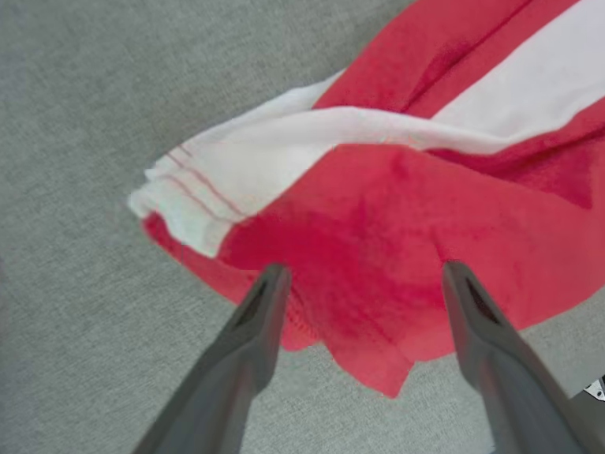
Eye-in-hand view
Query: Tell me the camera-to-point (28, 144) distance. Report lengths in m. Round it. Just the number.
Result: 0.16
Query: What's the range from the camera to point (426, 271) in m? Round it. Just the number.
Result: 0.17
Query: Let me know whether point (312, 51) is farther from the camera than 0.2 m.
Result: Nope.
